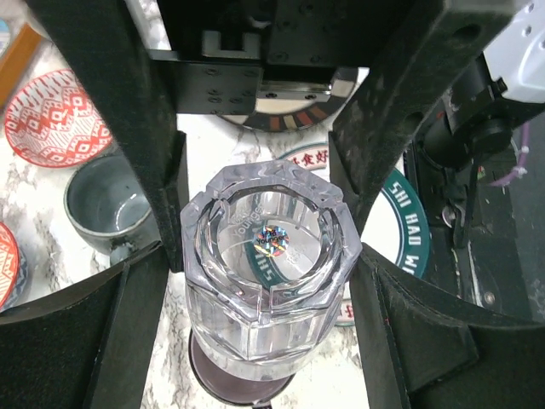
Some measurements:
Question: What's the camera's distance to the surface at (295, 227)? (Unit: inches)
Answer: 5.4 in

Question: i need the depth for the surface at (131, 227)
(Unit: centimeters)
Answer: 28.1 cm

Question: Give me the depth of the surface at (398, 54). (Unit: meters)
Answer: 0.093 m

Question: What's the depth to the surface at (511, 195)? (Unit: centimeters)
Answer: 41.0 cm

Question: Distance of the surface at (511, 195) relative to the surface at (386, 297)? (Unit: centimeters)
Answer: 41.7 cm

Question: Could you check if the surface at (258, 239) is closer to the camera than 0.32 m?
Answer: yes

